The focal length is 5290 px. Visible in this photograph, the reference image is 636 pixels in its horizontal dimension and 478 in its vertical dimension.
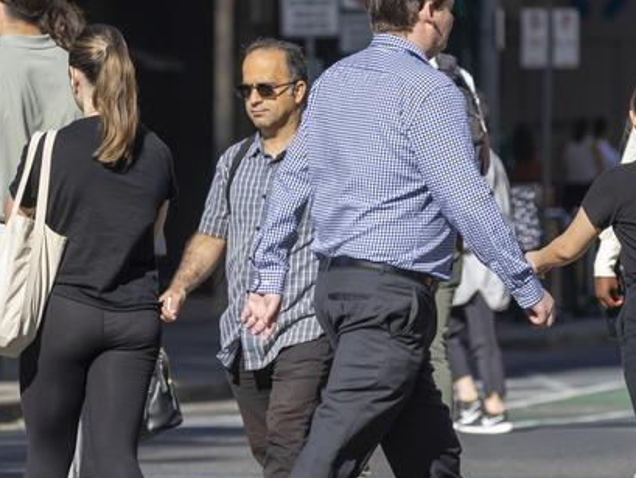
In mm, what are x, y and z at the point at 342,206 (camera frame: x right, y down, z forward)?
(65, -85, 13830)

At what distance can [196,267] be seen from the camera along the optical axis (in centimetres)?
1634

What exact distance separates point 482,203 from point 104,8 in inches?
1377

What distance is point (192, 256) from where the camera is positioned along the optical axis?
16499 mm

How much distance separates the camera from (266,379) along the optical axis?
658 inches

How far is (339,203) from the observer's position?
45.4ft

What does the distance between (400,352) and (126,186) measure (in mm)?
1298

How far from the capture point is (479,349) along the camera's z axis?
28.9m

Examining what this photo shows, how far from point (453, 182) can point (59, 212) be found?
1.48m

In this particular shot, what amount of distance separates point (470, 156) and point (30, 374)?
1735 millimetres

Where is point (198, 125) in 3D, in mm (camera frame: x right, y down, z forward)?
(-1137, -1078, 50228)

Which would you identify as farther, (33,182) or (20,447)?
(20,447)

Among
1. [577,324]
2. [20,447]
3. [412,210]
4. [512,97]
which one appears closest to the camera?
[412,210]

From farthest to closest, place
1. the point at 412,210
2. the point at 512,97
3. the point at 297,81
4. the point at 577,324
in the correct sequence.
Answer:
the point at 512,97, the point at 577,324, the point at 297,81, the point at 412,210

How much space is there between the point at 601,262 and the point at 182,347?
2314cm

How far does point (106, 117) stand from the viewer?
14.5 meters

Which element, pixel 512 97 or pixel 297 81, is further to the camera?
pixel 512 97

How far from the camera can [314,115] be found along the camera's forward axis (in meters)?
14.2

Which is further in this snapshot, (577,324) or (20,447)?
(577,324)

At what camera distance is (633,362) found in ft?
50.5

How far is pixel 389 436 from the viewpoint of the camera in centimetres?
1407

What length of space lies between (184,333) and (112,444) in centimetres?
2869

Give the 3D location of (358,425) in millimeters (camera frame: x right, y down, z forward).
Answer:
(105, 482, 13668)
